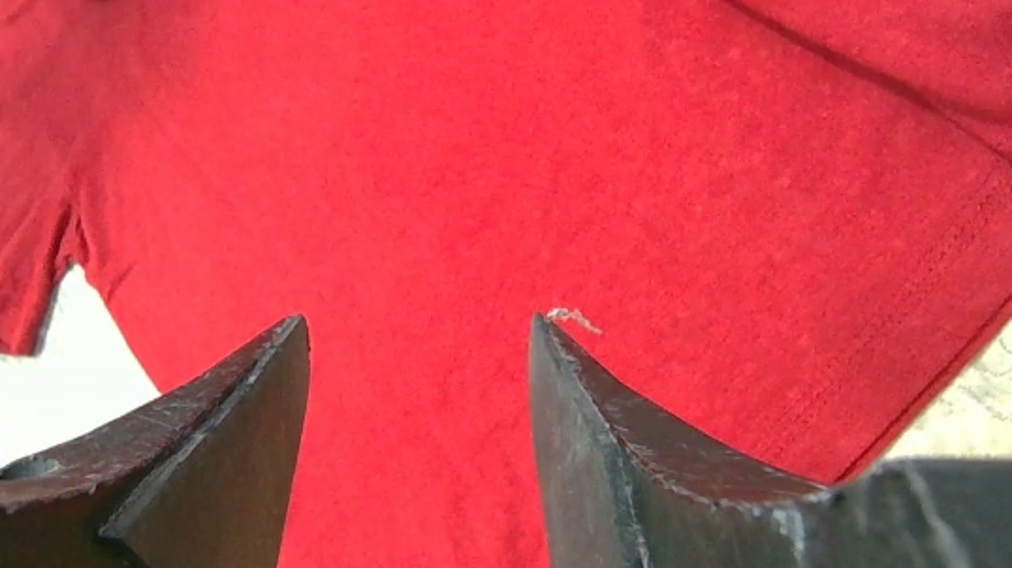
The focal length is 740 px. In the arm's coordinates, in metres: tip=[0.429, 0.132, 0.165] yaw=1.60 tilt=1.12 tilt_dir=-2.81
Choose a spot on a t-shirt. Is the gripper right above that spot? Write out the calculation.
T-shirt: at (416, 74)
Going straight down, the gripper lands at: (642, 349)
Error right in the image: about -0.101 m
Error up in the image: about 0.128 m
Image right, in the arm's axes = (cos(yaw), sin(yaw)) = (cos(1.60), sin(1.60)) = (-0.029, 1.000)
Image up, in the arm's axes = (-sin(yaw), cos(yaw)) = (-1.000, -0.029)
Move = error right * image right + error up * image up = -0.101 * (-0.029, 1.000) + 0.128 * (-1.000, -0.029) = (-0.125, -0.105) m
New position = tip + move = (0.429, 0.132) + (-0.125, -0.105) = (0.304, 0.027) m
Distance to move = sqrt((-0.125)^2 + (-0.105)^2) = 0.163 m
Lined up (within 0.02 m)? 0.163 >= 0.02, so no
